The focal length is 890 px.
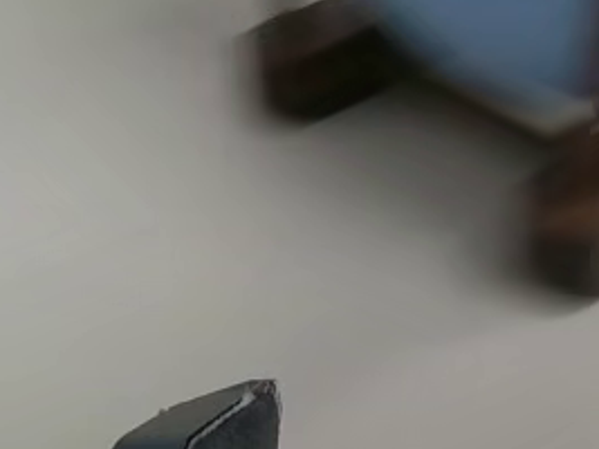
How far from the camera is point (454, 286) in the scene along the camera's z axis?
18.4 centimetres

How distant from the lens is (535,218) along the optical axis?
0.18 metres

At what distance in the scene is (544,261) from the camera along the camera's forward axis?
0.18 meters

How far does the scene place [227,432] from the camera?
0.281 feet

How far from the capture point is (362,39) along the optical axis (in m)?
0.24

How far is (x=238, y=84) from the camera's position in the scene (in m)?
0.26

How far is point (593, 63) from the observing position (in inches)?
6.55

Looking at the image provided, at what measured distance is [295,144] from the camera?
0.23 meters

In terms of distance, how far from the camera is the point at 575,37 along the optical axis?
166 mm
